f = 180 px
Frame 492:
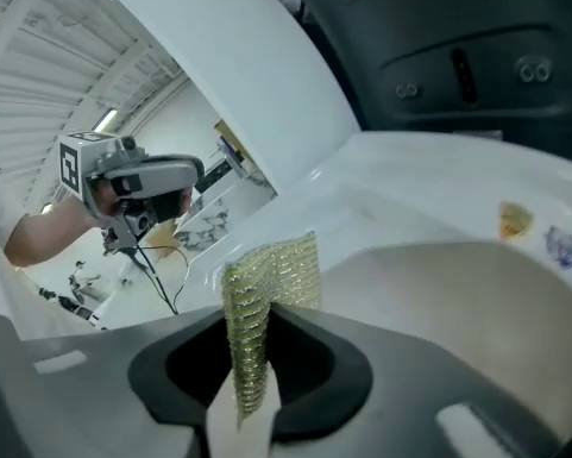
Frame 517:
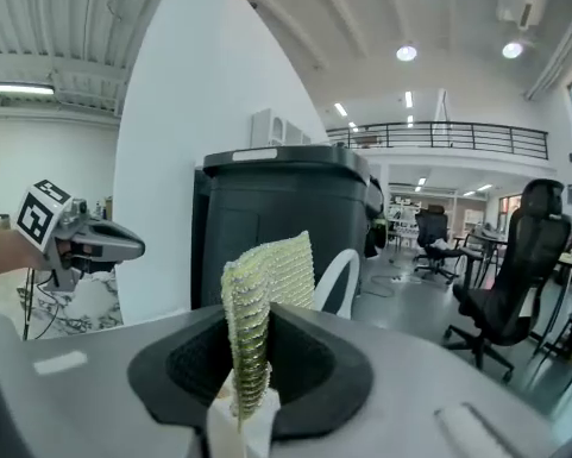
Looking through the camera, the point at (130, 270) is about 15.9 in away.
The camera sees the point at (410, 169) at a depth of 185.4 in.
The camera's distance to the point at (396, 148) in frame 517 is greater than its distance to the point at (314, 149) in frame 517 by 166.8 in.
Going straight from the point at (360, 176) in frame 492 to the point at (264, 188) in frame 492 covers 17.2 in.
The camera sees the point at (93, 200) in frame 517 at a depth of 77.3 in.
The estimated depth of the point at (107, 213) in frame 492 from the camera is 6.0 in.
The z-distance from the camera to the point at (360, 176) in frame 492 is 11.4 in.
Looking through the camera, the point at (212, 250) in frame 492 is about 15.0 in away.
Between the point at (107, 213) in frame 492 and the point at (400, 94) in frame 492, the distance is 20.9 in.
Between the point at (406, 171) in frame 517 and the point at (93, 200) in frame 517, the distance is 294.9 in.
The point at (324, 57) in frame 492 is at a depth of 12.8 in.
